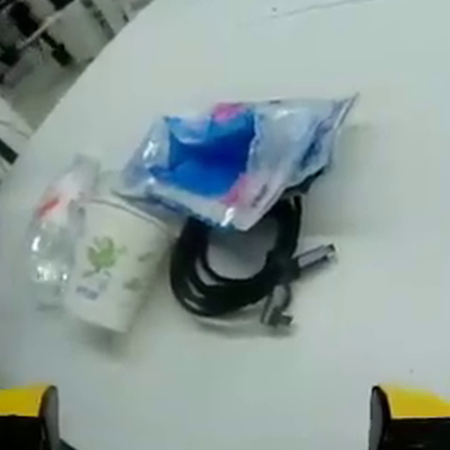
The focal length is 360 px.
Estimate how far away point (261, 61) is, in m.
0.39
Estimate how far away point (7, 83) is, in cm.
413.4
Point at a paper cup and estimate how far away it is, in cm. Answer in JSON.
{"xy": [124, 244], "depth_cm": 23.5}
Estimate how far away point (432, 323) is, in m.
0.16
